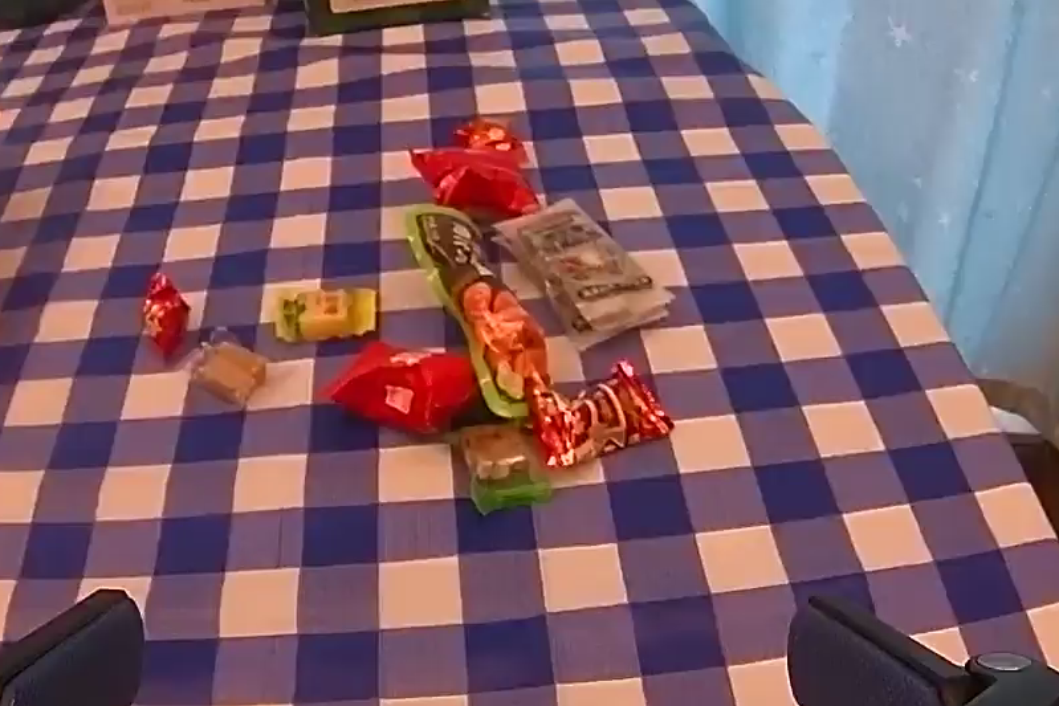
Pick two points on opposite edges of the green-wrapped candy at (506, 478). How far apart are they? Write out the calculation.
Real span ≈ 3.1 cm
Edge pixels: (494, 426), (514, 507)
Apparent span = √((514 − 494)² + (507 − 426)²) = 83 px
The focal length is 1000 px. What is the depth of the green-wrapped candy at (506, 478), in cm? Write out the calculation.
Distance from the camera = focal length × real span ÷ apparent span = 1000 × 3.1 ÷ 83 = 37.3 cm
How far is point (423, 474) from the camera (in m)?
0.374
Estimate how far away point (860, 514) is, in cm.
34.3
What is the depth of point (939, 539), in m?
0.330
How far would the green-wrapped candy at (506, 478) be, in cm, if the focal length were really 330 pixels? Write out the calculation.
Distance from the camera = focal length × real span ÷ apparent span = 330 × 3.1 ÷ 83 = 12.3 cm
